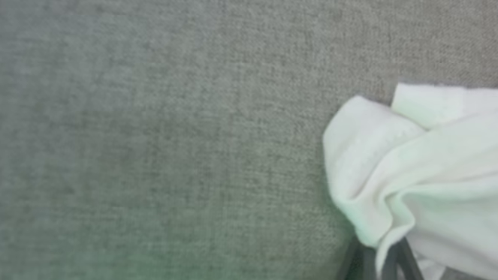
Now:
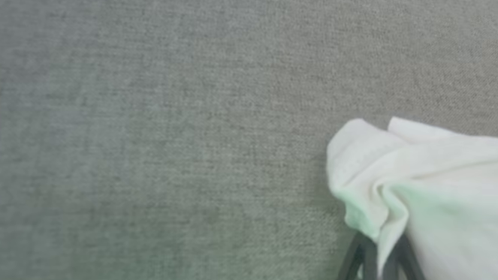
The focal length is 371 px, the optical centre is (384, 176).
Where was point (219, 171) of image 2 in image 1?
out of view
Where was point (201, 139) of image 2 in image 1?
out of view
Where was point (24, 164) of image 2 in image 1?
out of view
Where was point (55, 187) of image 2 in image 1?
out of view
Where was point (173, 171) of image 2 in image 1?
out of view
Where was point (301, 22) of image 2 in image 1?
out of view
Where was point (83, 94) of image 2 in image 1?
out of view
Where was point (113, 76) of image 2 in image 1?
out of view
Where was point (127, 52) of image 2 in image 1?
out of view
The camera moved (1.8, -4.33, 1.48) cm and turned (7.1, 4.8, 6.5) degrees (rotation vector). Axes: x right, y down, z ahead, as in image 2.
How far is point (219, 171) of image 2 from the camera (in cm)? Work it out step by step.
In image 1: out of view, so can't triangulate
Depth by eye ≈ 10.7 cm
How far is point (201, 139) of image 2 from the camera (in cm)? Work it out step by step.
In image 1: out of view, so can't triangulate
Depth by eye ≈ 11.0 cm
